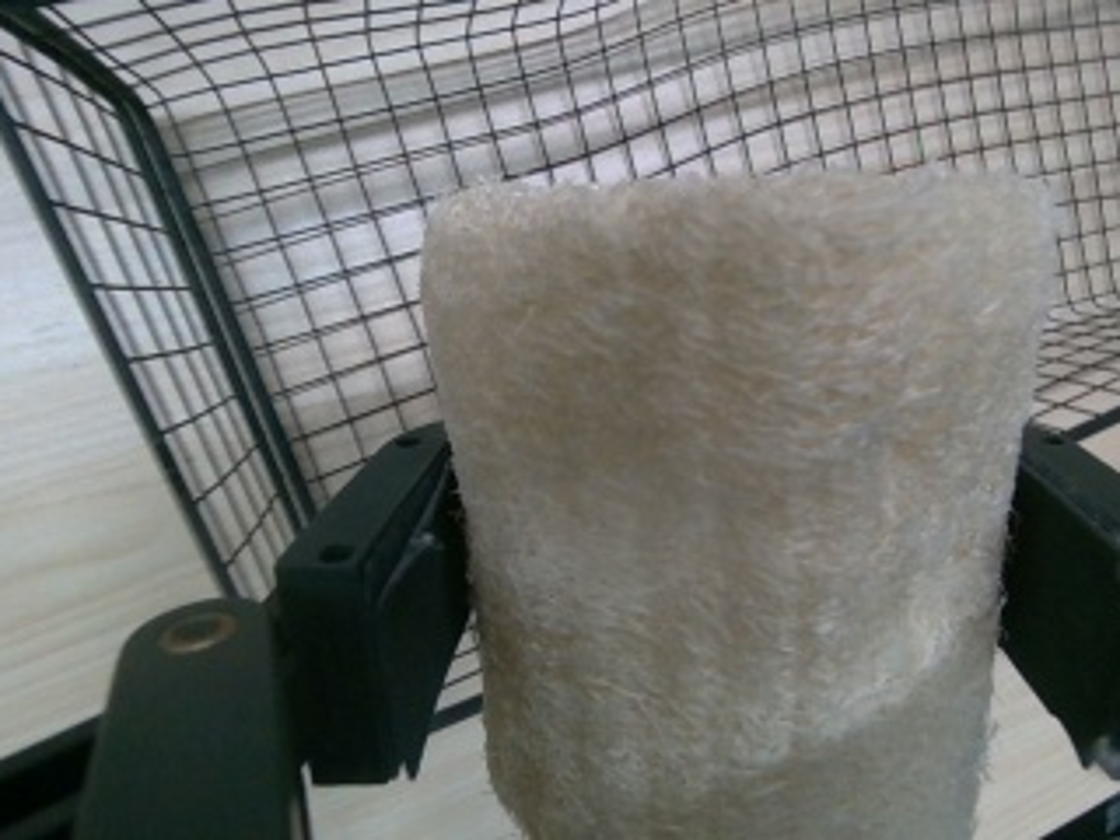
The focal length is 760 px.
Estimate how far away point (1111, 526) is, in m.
0.071
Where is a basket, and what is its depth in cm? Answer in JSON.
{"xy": [243, 138], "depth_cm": 19.6}
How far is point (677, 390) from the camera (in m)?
0.064
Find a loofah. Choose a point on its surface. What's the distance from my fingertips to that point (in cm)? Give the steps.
Where the fingertips would meet: at (712, 470), depth ≈ 11.4 cm
Loofah: at (733, 351), depth ≈ 6.2 cm
Ahead = object depth - fingertip depth = 6.2 - 11.4 = -5.2 cm
Right of the fingertips ≈ -0.3 cm
Down from the fingertips ≈ -1.3 cm
Distance = √(ahead² + right² + down²) = √((-5.2)² + (-0.3)² + (-1.3)²) = 5.4 cm
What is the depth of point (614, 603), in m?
0.072
